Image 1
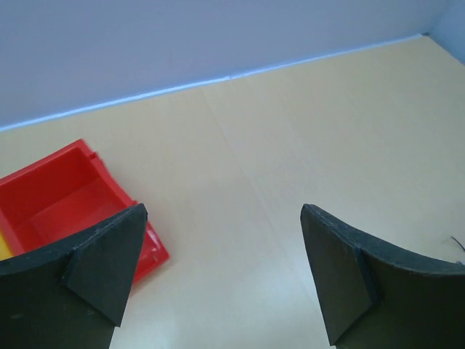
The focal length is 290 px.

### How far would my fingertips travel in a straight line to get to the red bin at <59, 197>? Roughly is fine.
0.33 meters

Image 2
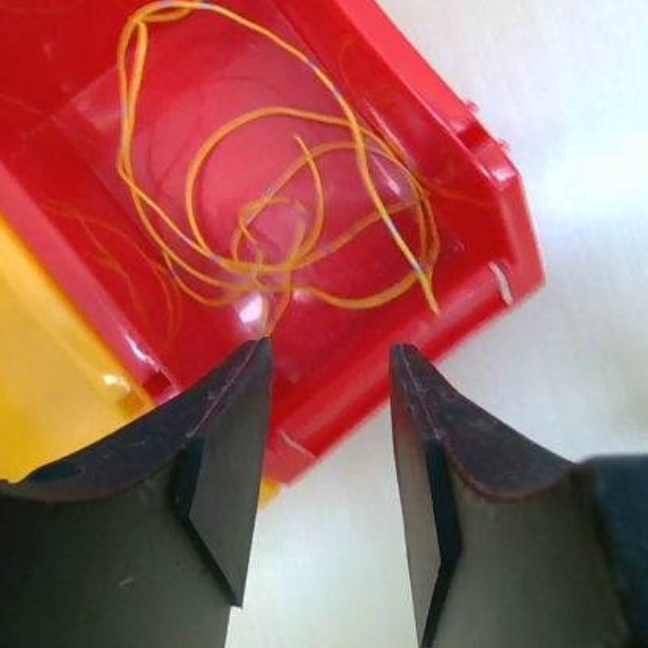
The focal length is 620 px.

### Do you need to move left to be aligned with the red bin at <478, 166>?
No

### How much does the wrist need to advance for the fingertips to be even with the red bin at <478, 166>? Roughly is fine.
0.06 meters

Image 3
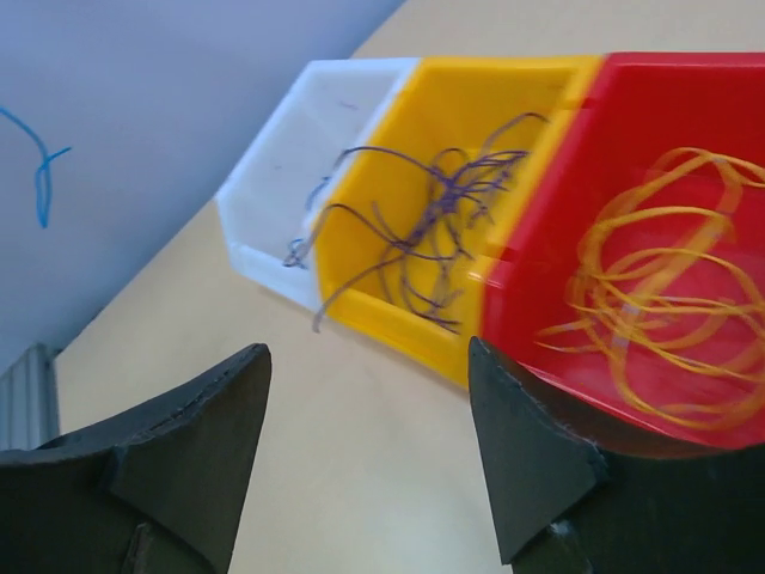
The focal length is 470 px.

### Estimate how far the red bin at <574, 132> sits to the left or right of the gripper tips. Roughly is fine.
Right by 0.10 meters

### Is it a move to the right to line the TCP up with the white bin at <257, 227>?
No

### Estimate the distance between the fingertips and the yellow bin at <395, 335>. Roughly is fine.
0.13 meters

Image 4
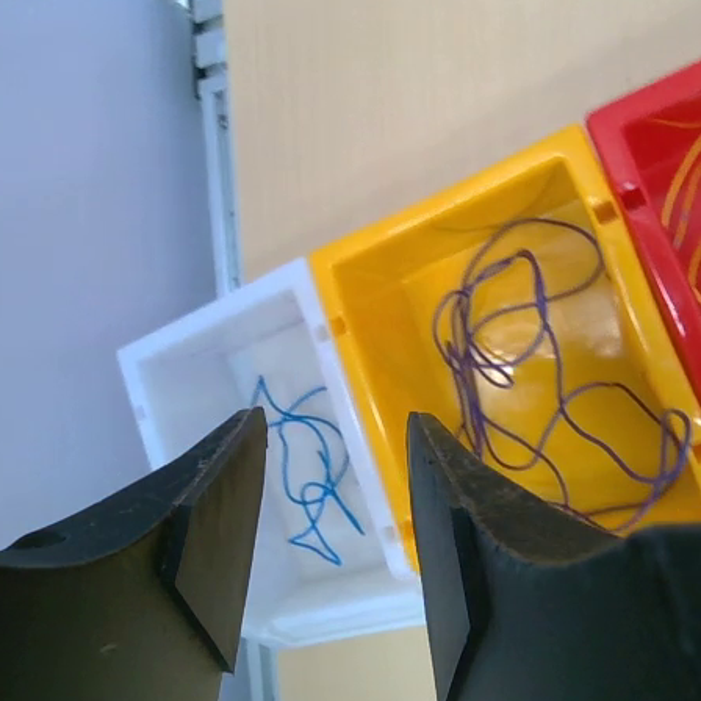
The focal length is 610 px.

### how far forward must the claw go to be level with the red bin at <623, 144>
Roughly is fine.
0.11 meters

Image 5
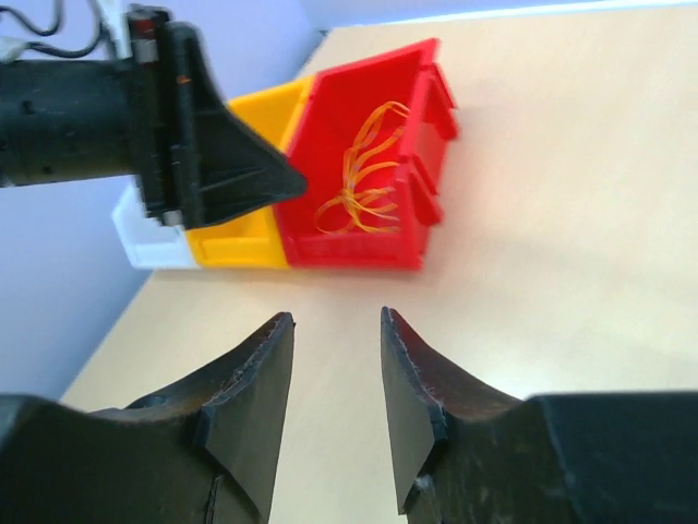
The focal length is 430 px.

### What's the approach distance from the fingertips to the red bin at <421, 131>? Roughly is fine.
0.20 meters

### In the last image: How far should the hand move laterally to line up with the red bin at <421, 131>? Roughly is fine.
Right by 0.06 meters

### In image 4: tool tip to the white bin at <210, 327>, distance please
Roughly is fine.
0.16 meters

